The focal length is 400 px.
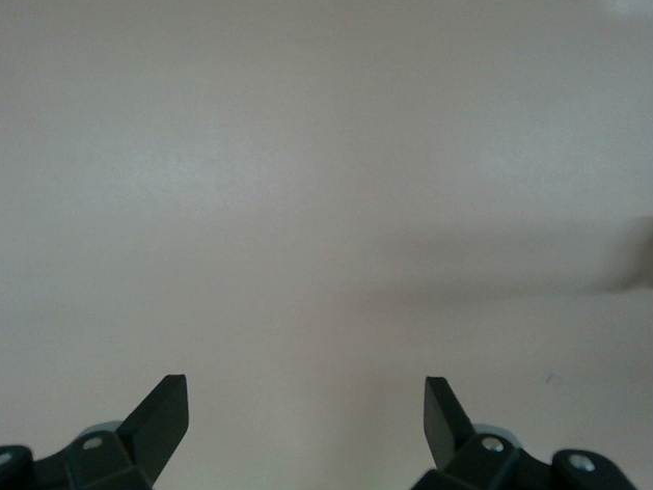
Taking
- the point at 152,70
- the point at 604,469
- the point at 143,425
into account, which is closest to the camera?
the point at 604,469

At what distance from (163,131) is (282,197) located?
0.682ft

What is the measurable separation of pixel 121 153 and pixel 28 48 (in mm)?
199

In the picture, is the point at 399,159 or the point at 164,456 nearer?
the point at 164,456

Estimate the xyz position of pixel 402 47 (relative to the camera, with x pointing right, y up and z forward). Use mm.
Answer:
(115, 299, 605)

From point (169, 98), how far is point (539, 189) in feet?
1.94

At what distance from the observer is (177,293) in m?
0.65

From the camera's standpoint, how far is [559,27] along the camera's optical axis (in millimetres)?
603

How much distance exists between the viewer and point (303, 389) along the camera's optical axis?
0.67m

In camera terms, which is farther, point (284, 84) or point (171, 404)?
point (284, 84)

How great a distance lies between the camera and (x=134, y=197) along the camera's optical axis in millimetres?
629

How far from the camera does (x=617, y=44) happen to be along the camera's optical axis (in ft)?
1.99

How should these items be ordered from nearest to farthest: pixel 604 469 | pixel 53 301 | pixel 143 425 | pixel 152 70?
pixel 604 469 < pixel 143 425 < pixel 152 70 < pixel 53 301

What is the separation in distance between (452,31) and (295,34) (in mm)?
236

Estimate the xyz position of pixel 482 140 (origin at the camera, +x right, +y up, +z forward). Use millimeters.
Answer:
(242, 162, 622)

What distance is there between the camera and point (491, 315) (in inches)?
25.72

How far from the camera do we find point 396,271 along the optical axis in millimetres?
644

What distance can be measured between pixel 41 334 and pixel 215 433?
1.071 feet

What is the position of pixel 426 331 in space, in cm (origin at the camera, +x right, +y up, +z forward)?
(16.4, -14.2, 65.6)

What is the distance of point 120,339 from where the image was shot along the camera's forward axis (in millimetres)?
654

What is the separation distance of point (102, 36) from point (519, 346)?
81.4 cm

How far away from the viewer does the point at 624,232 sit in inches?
25.13

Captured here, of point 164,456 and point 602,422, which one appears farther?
point 602,422
